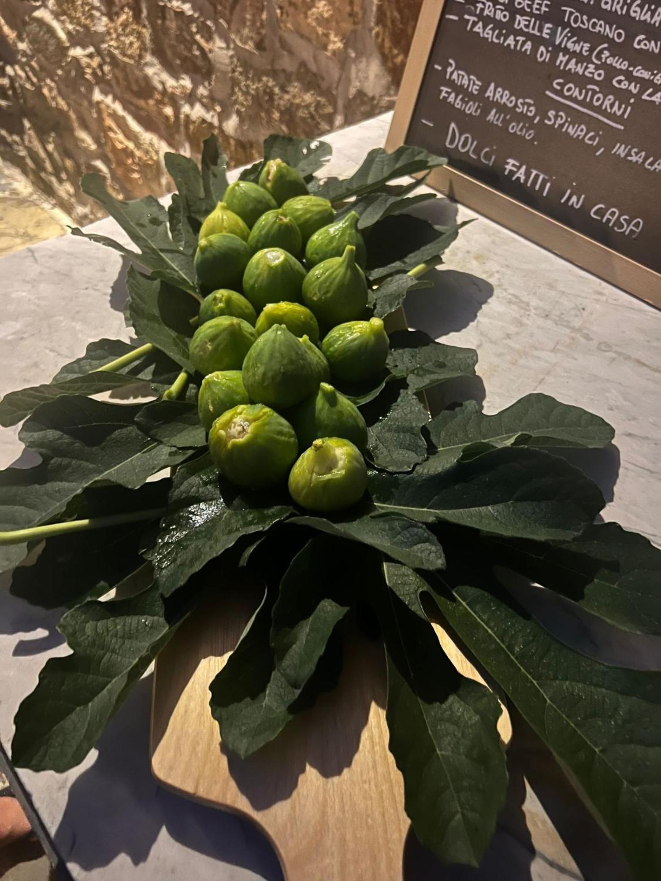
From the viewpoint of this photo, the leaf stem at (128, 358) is 59.1 cm away.
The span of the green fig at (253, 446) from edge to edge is 4.7 cm.
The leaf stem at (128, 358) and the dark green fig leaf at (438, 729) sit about 34.1 cm from each other.
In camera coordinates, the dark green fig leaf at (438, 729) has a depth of 41.9 cm.
